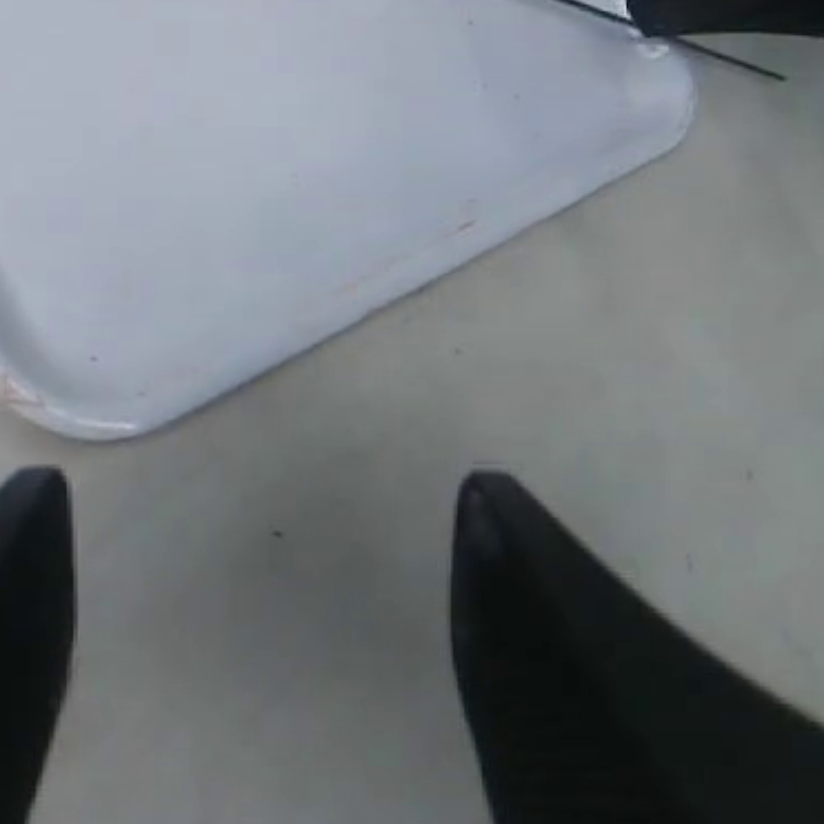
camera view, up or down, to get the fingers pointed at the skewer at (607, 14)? up
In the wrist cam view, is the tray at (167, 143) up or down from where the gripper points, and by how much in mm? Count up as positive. +6
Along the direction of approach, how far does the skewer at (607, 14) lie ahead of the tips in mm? 259
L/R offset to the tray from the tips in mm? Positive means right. -23
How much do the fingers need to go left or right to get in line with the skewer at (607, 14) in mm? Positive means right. +112
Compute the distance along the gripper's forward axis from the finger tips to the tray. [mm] 151
